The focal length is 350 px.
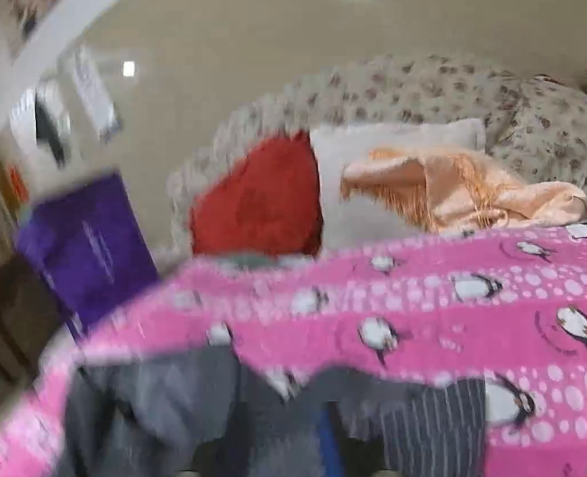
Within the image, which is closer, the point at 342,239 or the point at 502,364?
the point at 502,364

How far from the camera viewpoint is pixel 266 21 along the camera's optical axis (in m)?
0.997

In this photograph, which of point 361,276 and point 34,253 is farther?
point 34,253

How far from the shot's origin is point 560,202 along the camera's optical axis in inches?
17.50

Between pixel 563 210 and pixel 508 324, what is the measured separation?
318mm

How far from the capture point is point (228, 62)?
43.73 inches

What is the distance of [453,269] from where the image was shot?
14.27 inches

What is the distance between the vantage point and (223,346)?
30.6 cm

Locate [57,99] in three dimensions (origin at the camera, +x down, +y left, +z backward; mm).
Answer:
(-883, 1287, -1565)

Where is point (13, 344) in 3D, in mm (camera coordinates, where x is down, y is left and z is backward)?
(435, 1400, -1287)

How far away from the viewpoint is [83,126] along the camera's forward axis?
1576mm

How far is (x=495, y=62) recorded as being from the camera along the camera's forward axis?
70.9 cm

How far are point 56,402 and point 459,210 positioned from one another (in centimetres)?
73.0

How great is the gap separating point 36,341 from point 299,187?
227.8cm

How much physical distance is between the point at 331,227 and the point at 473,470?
2.139 feet

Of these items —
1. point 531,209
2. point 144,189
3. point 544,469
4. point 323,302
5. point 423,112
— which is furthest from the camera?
point 144,189

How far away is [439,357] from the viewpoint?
0.855 ft

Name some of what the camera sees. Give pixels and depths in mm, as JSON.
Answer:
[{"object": "peach fringed cloth", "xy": [457, 193], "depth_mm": 585}, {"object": "white pillow", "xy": [350, 144], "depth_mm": 768}, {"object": "purple bag", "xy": [87, 244], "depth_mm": 689}, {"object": "red frilled cushion", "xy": [258, 199], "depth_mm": 862}]
